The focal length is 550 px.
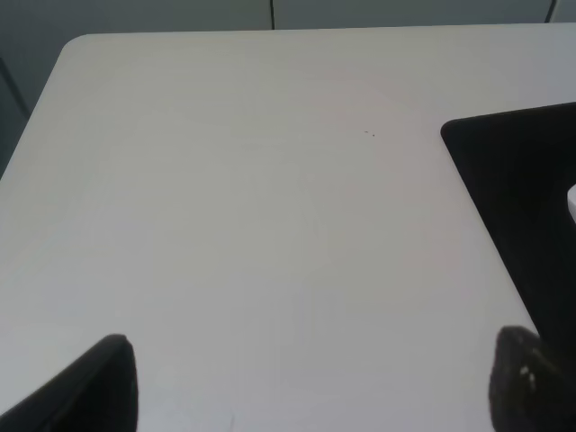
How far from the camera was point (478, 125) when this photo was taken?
1.808 feet

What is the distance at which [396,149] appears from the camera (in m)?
0.539

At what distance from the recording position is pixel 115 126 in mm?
571

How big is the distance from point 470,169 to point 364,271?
0.154 metres

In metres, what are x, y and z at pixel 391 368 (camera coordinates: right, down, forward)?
(0.075, 0.112, 0.396)

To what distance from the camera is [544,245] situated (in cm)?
45.4

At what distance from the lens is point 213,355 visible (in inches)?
15.96

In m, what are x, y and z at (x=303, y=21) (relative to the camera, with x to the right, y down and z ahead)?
(0.022, -0.259, 0.742)

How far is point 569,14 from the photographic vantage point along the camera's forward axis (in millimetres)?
735

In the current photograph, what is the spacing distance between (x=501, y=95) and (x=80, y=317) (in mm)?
467

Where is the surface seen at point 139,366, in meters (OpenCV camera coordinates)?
(-0.107, 0.112, 0.400)

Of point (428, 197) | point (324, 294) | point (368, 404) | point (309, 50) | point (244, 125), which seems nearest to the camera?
point (368, 404)

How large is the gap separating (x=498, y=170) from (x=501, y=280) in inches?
4.65

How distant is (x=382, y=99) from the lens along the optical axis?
0.589 m

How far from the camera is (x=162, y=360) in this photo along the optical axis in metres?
0.404

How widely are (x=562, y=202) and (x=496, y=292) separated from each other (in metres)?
0.116

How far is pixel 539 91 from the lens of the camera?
59.0 cm

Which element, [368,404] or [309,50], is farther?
[309,50]

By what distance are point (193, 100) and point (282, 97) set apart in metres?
0.097

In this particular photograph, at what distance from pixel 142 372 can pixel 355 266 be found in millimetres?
183

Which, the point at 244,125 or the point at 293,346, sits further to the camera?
the point at 244,125

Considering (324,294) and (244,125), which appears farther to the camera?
(244,125)

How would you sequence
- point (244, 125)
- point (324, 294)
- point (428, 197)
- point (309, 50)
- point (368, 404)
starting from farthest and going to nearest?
point (309, 50), point (244, 125), point (428, 197), point (324, 294), point (368, 404)
